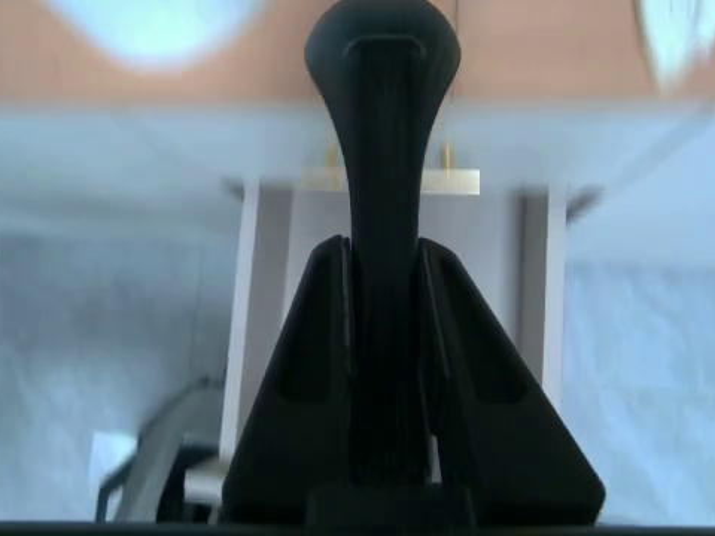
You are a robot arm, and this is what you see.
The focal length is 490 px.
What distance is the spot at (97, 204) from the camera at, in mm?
I'd say 648 mm.
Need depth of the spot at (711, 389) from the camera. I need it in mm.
I'd say 915 mm.
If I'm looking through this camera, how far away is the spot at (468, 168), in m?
Roughly 0.415 m.
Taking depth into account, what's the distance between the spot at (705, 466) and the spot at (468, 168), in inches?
I'd say 34.3 in.
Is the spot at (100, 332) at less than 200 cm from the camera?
Yes
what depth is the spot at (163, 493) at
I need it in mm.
800 mm, roughly.
